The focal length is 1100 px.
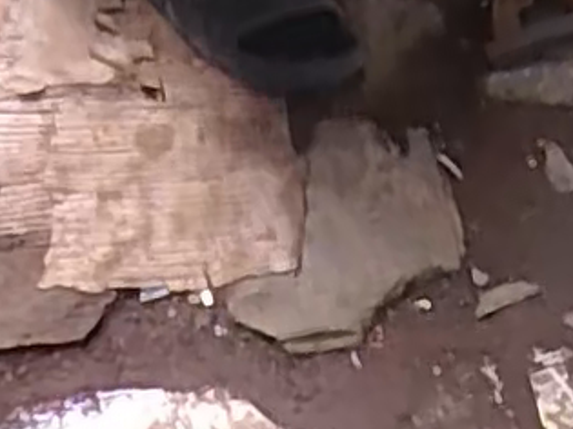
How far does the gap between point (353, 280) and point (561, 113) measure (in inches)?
9.76

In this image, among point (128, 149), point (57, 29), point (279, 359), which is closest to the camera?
point (279, 359)

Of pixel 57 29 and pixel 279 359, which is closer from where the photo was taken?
pixel 279 359

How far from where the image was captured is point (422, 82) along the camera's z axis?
0.95 metres

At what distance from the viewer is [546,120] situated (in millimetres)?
900

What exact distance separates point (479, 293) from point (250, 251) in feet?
0.57

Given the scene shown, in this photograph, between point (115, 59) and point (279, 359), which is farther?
point (115, 59)

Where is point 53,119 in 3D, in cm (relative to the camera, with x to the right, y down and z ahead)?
(-18.3, -7.7, 90.3)

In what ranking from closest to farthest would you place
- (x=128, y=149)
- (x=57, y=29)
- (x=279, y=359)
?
(x=279, y=359)
(x=128, y=149)
(x=57, y=29)

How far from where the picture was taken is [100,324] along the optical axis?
0.80 m

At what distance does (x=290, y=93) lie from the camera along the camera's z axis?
93.3cm

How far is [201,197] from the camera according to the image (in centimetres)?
85.2

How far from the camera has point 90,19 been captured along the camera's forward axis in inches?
38.75

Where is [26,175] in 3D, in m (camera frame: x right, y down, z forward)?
(-0.198, -0.031, 0.881)

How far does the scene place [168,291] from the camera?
82.4 cm

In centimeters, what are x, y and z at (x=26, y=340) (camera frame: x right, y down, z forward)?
(-17.9, 8.7, 80.4)

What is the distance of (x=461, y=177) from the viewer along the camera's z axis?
0.89 metres

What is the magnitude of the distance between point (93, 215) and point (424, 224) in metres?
0.25

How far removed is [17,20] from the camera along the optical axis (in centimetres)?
95.3

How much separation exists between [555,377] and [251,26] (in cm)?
39.4

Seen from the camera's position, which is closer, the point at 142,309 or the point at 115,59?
the point at 142,309

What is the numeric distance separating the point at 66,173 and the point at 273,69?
0.622ft

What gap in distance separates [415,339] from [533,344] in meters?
0.09
